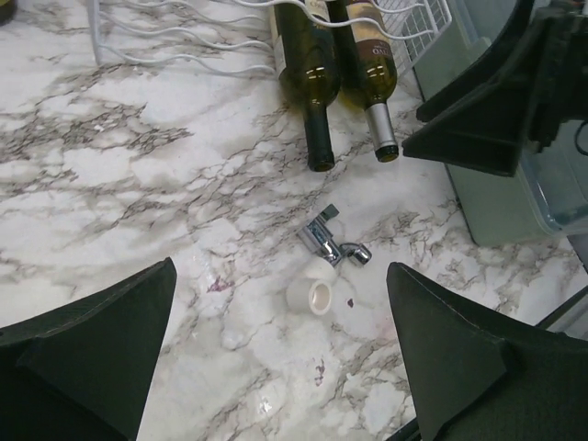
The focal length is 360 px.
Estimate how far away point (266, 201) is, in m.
0.405
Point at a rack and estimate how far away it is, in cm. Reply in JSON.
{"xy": [193, 34], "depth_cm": 43.8}
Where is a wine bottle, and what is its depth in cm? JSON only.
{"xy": [309, 78], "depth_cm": 40.8}
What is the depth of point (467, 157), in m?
0.265
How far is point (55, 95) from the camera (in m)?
0.352
